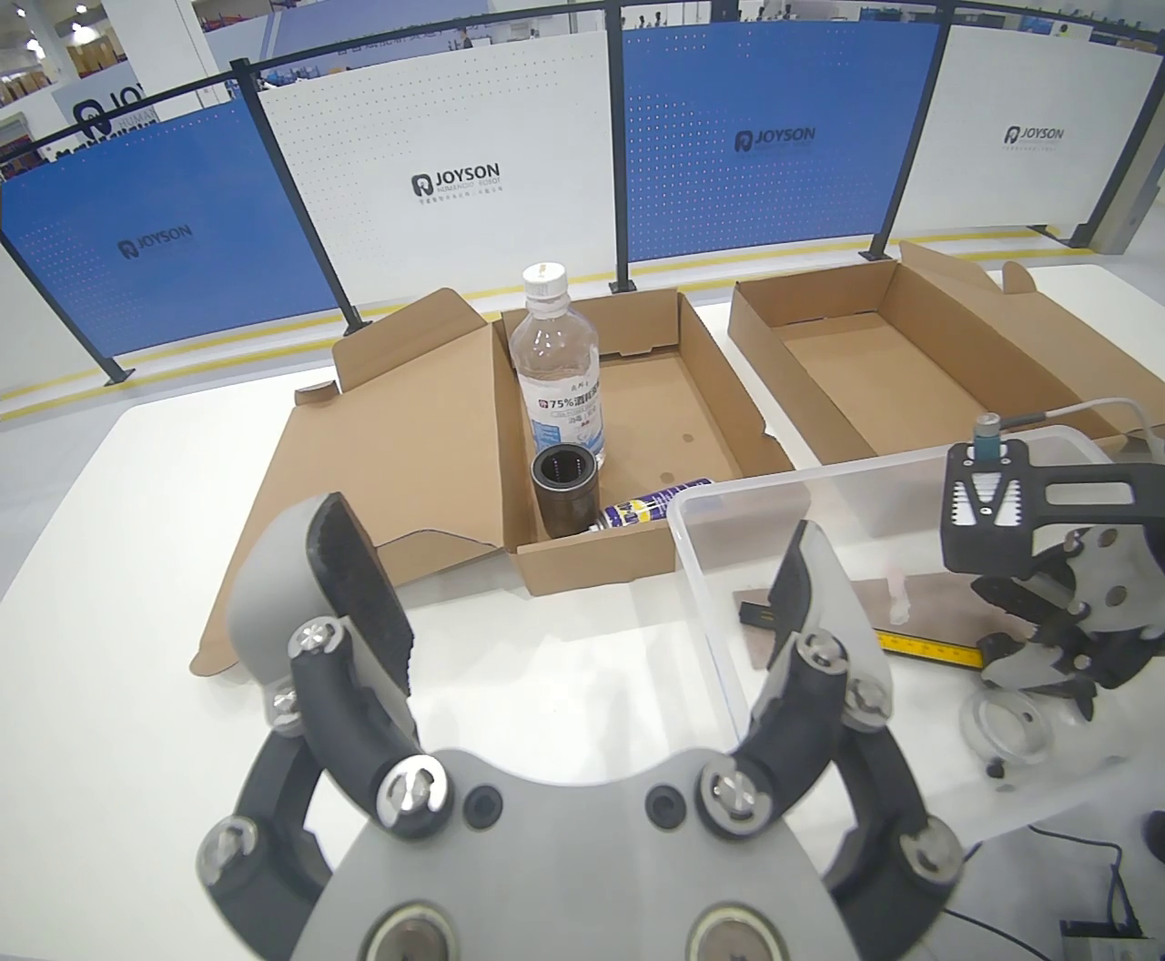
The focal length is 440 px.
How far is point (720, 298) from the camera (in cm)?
214.5
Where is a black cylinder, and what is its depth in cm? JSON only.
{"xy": [562, 493], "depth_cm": 31.9}
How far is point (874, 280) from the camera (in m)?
0.513
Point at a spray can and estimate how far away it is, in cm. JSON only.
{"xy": [652, 509], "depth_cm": 33.0}
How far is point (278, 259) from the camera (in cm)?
208.2
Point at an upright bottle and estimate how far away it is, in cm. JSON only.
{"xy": [555, 381], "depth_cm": 32.2}
